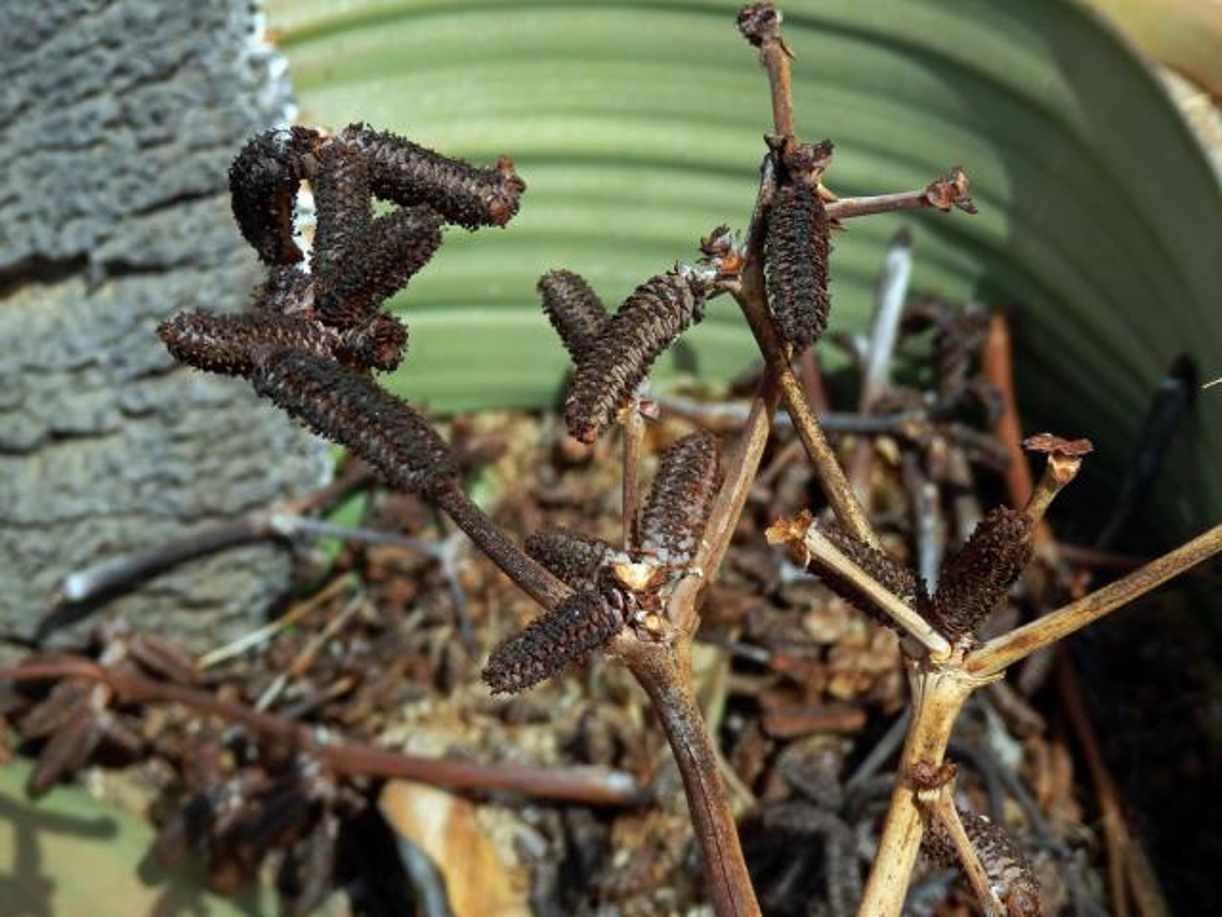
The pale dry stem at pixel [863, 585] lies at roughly 0.253 m from the camera.
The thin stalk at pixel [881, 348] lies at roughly 0.430 m from the camera.
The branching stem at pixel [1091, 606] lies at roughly 0.250 m from the camera.
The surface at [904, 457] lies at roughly 0.422 m from the camera.
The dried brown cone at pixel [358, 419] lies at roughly 0.246 m from the camera.
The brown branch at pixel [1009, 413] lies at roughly 0.421 m from the camera.
